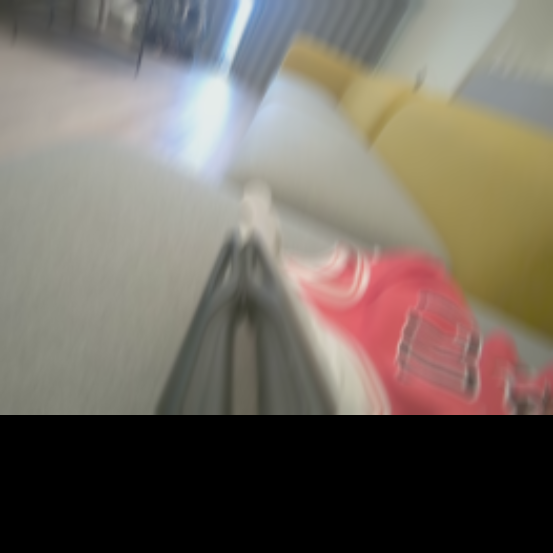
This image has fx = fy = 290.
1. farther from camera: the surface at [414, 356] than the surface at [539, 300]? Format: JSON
{"value": false}
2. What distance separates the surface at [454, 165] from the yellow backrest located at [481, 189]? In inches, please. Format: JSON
{"value_in": 6.4}
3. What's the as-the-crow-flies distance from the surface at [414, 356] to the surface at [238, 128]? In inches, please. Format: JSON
{"value_in": 73.1}
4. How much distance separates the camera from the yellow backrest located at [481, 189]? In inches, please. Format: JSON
{"value_in": 30.9}
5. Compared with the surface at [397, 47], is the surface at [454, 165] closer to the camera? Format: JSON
{"value": true}
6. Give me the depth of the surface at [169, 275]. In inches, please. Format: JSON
{"value_in": 9.0}
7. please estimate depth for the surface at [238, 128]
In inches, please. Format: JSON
{"value_in": 76.1}
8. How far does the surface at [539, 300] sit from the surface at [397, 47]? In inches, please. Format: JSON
{"value_in": 114.9}
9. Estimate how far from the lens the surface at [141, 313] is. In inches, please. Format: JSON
{"value_in": 7.5}
